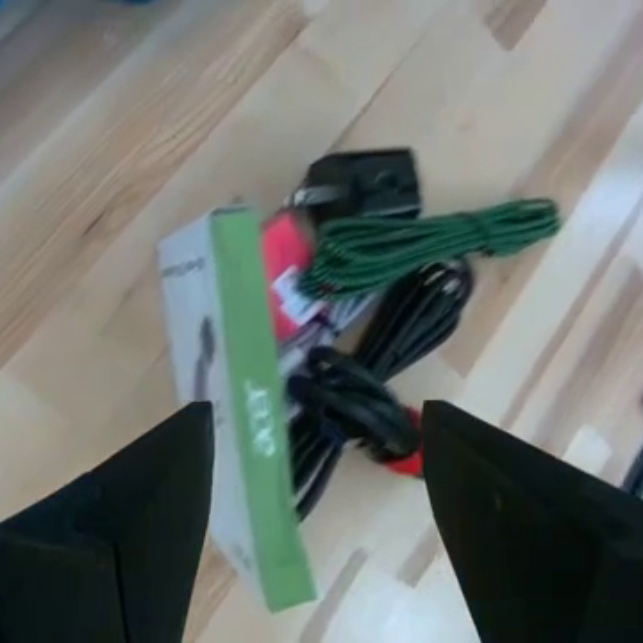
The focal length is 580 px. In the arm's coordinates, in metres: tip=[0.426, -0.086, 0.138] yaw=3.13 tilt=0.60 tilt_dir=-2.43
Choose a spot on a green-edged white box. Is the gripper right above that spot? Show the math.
Green-edged white box: pixel (217, 297)
Going straight down, the gripper lands at: (139, 385)
Offset right in the picture ~ 0.001 m
Offset up in the picture ~ 0.029 m
Picture right, in the arm's axes = (cos(yaw), sin(yaw)) = (cos(3.13), sin(3.13)) = (-1.000, 0.012)
Picture up, in the arm's axes = (-sin(yaw), cos(yaw)) = (-0.012, -1.000)
Move = offset right * picture right + offset up * picture up = 0.001 * (-1.000, 0.012) + 0.029 * (-0.012, -1.000) = (-0.001, -0.029) m
Target = tip + move = (0.426, -0.086) + (-0.001, -0.029) = (0.425, -0.115) m
Distance to move = sqrt((-0.001)**2 + (-0.029)**2) = 0.029 m
Lined up (within 0.02 m)? 0.029 >= 0.02, so no
